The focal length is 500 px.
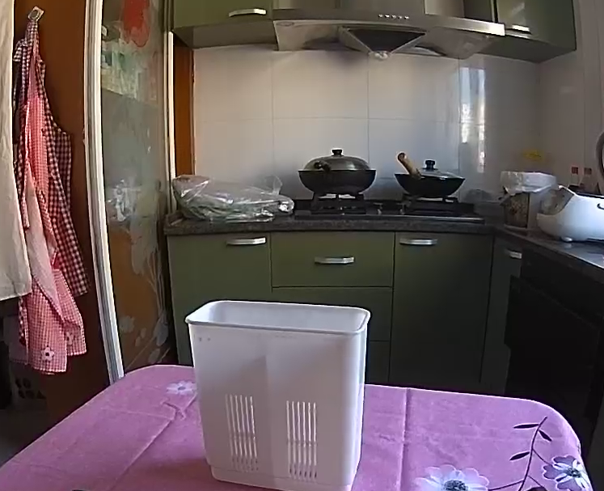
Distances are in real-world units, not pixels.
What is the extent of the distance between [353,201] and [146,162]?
88.2 centimetres

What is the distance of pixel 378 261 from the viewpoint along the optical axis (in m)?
1.909

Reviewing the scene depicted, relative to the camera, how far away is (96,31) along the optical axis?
1227 millimetres

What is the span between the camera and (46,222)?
1.233 meters

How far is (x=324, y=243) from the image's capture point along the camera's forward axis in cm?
190.2

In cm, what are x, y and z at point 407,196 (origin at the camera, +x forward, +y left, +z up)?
(221.4, -47.1, 23.2)

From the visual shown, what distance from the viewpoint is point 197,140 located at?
2381 millimetres

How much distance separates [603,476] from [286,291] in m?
1.314

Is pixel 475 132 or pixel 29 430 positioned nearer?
pixel 29 430

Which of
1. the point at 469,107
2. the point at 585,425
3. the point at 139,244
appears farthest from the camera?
the point at 469,107

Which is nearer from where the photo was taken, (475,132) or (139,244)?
(139,244)

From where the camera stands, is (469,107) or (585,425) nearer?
(585,425)

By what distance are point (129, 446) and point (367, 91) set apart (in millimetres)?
2159

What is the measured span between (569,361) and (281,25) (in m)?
1.605

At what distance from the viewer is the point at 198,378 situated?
0.401 meters

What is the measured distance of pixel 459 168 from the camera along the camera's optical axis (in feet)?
7.817

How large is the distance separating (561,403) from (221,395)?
1.192 m

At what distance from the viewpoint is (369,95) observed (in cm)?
234.6

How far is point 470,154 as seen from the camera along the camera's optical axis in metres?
2.372

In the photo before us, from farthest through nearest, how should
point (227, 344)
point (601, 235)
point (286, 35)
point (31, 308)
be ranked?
point (286, 35), point (601, 235), point (31, 308), point (227, 344)

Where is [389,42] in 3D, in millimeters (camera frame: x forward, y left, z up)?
(2066, -375, 916)

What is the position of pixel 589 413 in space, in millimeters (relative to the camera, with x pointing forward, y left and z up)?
(1064, -739, -389)

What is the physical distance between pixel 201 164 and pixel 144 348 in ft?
3.444
